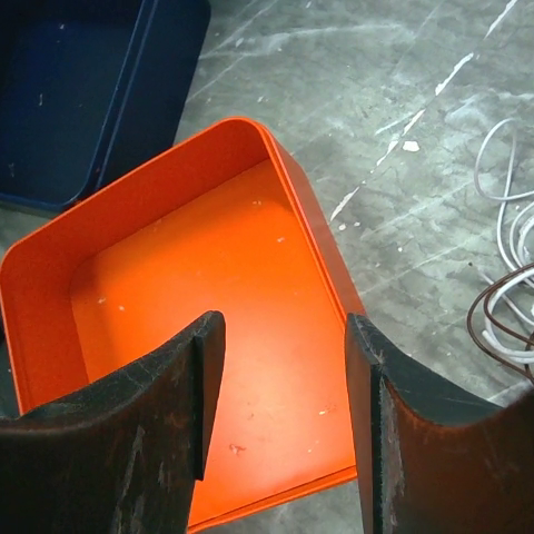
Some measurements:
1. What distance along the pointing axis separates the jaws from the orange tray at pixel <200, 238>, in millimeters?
Close to 128 millimeters.
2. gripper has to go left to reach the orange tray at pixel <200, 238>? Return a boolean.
true
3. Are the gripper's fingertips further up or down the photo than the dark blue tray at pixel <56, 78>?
The gripper's fingertips are further down in the photo.
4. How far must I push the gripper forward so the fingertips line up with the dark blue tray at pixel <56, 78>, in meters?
0.273 meters.
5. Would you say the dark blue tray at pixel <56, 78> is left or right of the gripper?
That's left.
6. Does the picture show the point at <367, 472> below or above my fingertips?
In the picture, the point at <367, 472> is below the fingertips.
